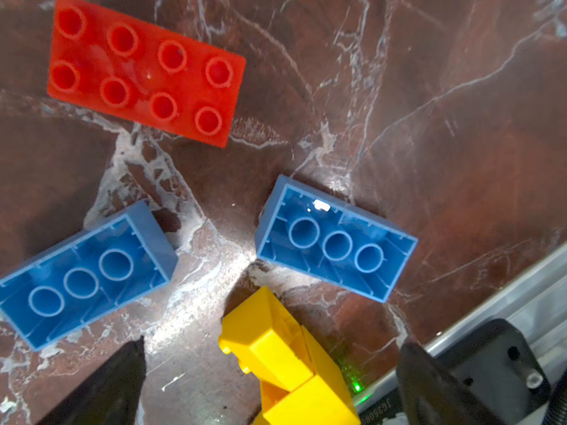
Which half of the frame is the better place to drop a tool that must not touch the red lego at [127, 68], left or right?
Right

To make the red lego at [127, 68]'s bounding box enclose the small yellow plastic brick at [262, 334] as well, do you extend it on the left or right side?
Right

